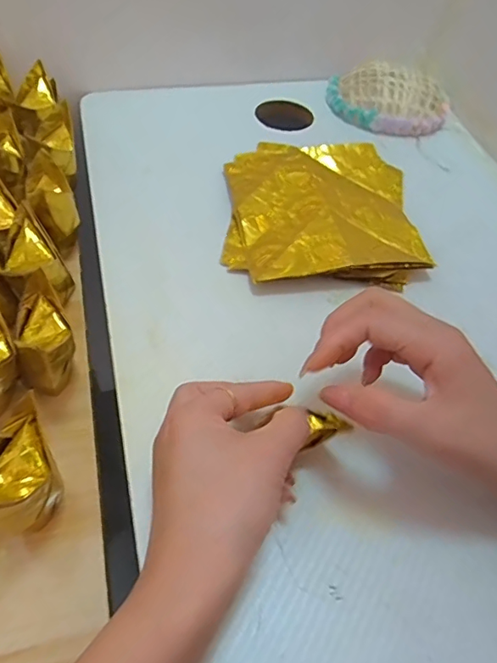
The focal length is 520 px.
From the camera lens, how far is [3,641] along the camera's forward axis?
241 millimetres

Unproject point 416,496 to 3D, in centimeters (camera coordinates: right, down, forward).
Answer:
(9.2, 9.0, 28.6)

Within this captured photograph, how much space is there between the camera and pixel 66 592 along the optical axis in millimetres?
256

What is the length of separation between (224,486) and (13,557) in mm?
128

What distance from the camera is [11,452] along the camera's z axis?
0.250 meters

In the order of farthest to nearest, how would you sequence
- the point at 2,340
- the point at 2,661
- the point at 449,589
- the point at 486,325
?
the point at 486,325
the point at 2,340
the point at 449,589
the point at 2,661

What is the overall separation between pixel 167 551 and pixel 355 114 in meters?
0.453

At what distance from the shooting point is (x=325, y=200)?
415 mm

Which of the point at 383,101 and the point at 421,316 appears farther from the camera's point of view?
the point at 383,101

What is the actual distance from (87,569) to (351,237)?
0.281 meters

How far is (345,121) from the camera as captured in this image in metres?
0.524

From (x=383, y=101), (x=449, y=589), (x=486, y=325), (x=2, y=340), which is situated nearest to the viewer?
(x=449, y=589)

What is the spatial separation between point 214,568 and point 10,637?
0.116 m

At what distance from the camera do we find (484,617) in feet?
0.845

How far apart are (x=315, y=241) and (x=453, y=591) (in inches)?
9.42

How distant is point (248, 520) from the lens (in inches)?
8.44

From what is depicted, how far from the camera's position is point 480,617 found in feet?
0.844

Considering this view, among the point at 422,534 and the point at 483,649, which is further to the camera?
the point at 422,534

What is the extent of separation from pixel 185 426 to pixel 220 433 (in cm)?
1.7

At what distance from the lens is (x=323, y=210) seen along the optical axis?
40.6 cm

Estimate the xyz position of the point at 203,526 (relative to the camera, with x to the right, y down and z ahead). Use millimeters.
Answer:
(-18, 79, 210)

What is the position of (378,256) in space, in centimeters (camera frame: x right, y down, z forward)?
(9.6, -5.5, 38.4)
